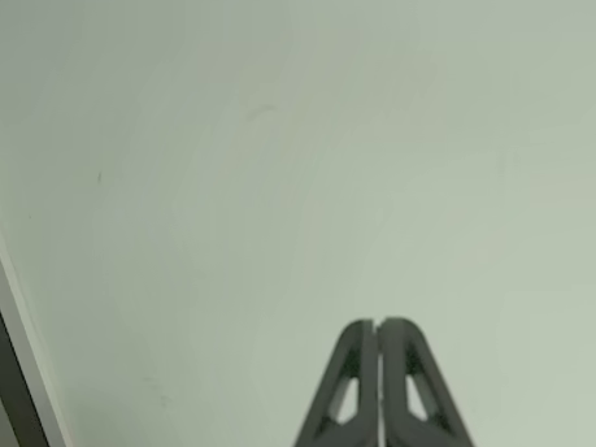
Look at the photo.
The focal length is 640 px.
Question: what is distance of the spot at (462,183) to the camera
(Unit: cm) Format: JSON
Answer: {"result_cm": 64.3}

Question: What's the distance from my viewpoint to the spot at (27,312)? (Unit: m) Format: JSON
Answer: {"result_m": 0.786}

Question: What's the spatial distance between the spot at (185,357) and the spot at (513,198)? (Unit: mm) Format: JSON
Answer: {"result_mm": 435}

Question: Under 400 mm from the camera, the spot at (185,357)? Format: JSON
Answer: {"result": false}

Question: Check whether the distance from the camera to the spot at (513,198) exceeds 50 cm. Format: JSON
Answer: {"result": true}

